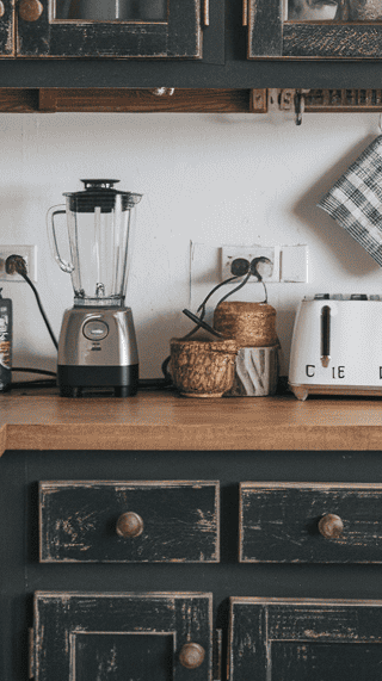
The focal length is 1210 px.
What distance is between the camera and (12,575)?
1939 mm

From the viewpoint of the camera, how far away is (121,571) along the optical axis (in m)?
1.93

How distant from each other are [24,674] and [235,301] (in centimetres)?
82

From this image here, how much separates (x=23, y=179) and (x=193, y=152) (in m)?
0.35

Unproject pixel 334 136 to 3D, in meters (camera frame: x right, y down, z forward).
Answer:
(0.29, -0.41, 2.42)

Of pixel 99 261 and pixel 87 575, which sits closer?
pixel 87 575

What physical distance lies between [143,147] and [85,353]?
474 mm

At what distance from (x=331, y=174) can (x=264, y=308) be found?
13.4 inches

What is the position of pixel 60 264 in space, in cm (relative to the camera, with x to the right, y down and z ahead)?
(-25, -15, 236)

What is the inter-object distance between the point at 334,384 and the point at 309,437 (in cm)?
29

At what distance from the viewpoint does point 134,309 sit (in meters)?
2.46

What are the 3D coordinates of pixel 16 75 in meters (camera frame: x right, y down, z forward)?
(-0.31, -0.47, 2.10)

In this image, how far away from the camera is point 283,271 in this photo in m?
2.44

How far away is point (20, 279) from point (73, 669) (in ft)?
2.75

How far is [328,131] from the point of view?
2.42 meters

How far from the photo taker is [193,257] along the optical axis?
244 centimetres

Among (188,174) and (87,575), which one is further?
(188,174)

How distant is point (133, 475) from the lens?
6.32 ft

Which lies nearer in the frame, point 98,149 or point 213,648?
point 213,648

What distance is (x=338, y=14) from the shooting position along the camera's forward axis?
206 cm

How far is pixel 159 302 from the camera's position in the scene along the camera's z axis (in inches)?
96.5
